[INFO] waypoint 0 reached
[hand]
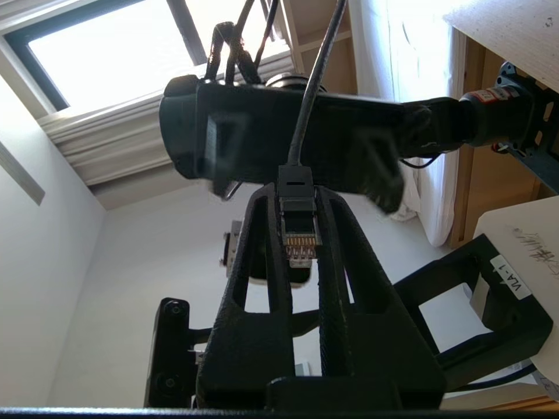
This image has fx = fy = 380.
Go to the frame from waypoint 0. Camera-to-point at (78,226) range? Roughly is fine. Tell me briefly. 3.1 metres, roughly.
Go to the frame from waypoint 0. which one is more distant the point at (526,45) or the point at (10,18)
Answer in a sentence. I'd go with the point at (10,18).
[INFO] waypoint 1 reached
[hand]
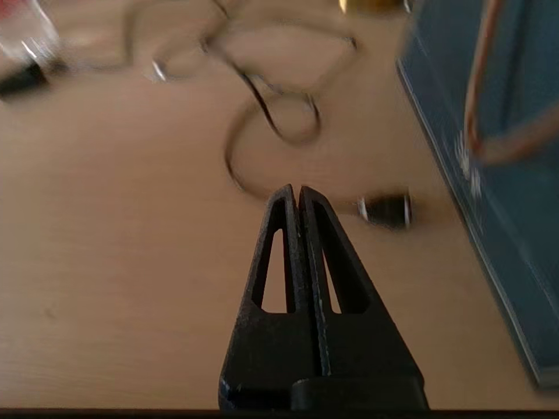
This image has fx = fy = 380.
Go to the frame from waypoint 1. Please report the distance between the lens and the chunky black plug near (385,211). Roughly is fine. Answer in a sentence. The chunky black plug near (385,211) sits about 0.3 metres away.
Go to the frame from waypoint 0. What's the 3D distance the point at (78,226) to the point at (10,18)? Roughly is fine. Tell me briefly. Approximately 1.6 metres.
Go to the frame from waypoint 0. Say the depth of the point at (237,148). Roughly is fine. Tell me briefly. Roughly 0.2 metres.
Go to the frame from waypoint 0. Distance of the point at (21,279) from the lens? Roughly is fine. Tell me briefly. Roughly 2.4 metres from the viewpoint.
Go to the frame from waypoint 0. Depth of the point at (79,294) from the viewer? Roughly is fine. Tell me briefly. Roughly 2.9 metres from the viewpoint.
